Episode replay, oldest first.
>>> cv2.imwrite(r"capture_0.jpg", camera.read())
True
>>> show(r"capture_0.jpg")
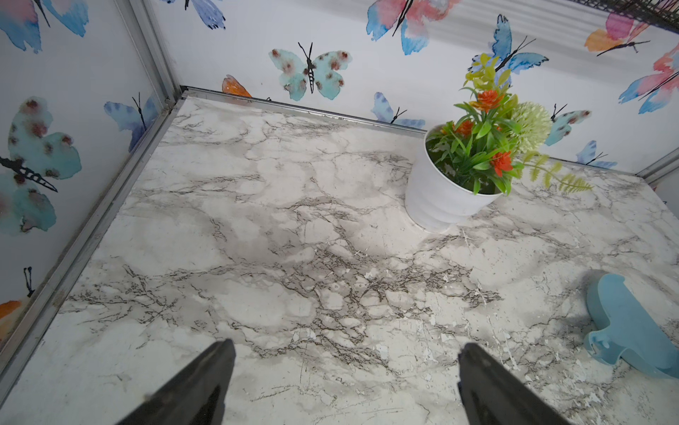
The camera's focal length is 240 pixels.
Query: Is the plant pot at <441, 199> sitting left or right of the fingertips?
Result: Right.
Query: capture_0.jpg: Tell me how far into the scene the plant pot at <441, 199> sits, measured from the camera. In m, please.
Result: 0.32 m.
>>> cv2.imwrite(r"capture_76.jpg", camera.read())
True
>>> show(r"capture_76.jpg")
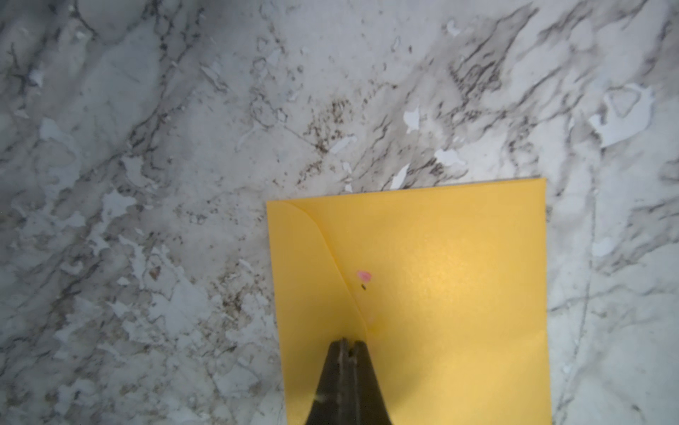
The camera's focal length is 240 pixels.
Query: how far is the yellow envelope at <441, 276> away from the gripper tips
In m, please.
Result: 0.05 m.
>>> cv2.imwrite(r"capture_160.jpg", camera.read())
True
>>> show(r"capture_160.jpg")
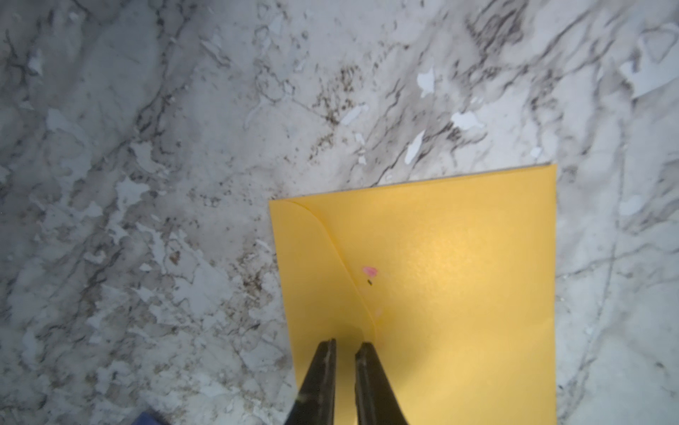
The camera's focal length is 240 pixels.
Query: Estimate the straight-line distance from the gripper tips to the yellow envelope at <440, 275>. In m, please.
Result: 0.05 m.
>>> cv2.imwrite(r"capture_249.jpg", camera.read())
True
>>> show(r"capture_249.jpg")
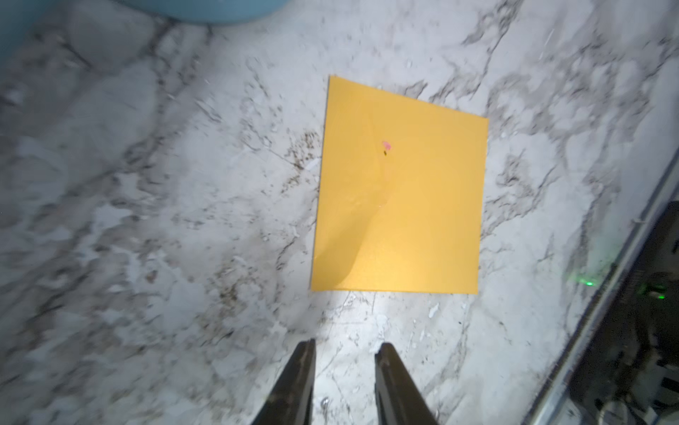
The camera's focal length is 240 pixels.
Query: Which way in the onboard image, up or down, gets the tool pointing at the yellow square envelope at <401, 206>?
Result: Up.
